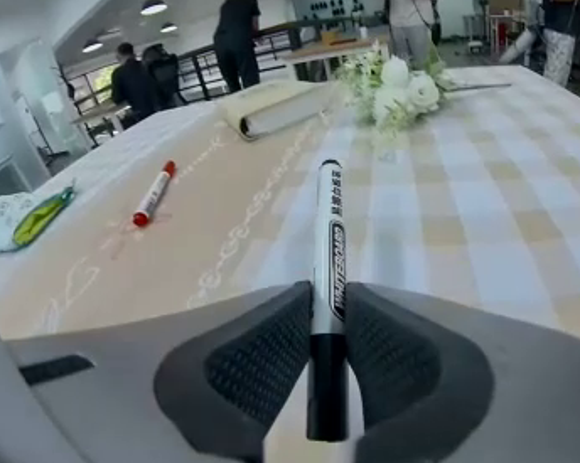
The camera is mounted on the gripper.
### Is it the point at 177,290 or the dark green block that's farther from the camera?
No dark green block visible

### Check whether the distance from the camera to the point at 316,372 is below 27 centimetres. Return a boolean.
True

### Compute the depth of the point at 545,113 in camera coordinates. Give it in centimeters. Digits only.
22.4

